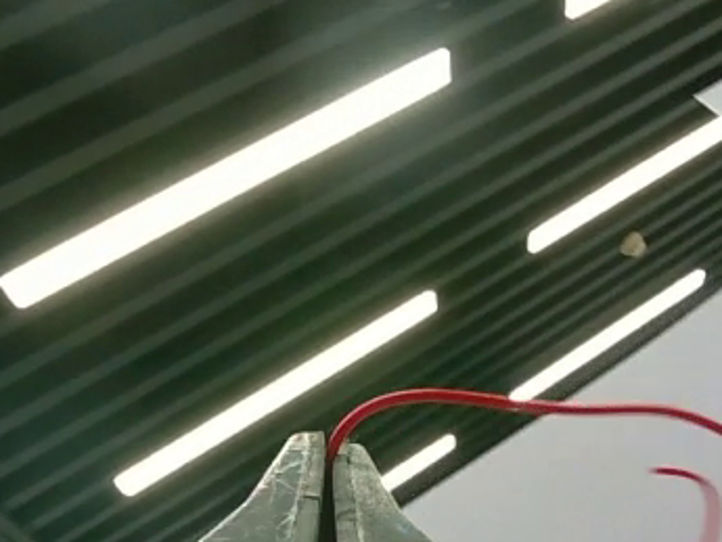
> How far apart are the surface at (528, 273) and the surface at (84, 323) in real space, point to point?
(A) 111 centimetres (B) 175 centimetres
B
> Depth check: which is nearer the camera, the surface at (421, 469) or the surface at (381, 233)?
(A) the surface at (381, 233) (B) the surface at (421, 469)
A
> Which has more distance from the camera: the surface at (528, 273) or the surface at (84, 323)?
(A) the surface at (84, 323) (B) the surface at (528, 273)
B
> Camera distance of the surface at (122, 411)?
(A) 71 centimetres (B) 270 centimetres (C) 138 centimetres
B
